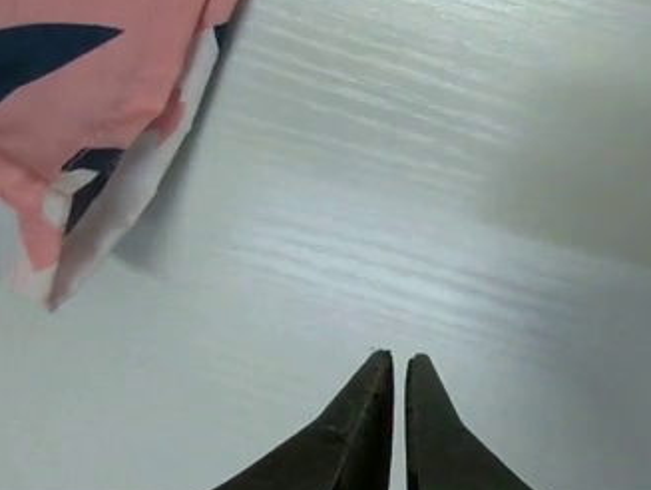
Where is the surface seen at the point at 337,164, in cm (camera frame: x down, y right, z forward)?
(-1.9, 0.3, 18.5)

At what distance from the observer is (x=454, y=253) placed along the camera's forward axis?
0.182m

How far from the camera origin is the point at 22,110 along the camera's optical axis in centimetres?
20.9

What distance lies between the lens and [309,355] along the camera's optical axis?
0.206 m

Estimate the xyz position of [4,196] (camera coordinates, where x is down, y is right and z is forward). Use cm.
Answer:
(-1.2, -8.2, 21.5)

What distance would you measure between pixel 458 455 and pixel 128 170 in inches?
5.33

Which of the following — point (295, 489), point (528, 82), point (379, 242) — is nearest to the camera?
point (295, 489)

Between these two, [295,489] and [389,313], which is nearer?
[295,489]

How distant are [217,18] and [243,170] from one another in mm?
35

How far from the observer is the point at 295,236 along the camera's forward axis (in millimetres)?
195

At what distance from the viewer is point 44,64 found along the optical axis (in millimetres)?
202

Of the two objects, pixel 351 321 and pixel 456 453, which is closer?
pixel 456 453

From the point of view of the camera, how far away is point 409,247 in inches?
7.32

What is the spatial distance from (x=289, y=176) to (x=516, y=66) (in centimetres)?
6.0

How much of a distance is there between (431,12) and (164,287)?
101 mm

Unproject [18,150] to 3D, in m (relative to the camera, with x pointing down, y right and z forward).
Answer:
(-0.024, -0.078, 0.214)

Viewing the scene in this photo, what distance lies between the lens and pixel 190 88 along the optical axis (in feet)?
0.627

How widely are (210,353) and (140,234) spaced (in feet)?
0.121

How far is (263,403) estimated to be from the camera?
217 millimetres

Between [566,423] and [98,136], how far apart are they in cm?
13.6

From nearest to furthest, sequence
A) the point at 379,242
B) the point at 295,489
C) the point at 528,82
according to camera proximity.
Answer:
the point at 295,489
the point at 528,82
the point at 379,242

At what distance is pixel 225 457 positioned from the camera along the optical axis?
0.229m

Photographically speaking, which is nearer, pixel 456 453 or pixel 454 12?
pixel 456 453
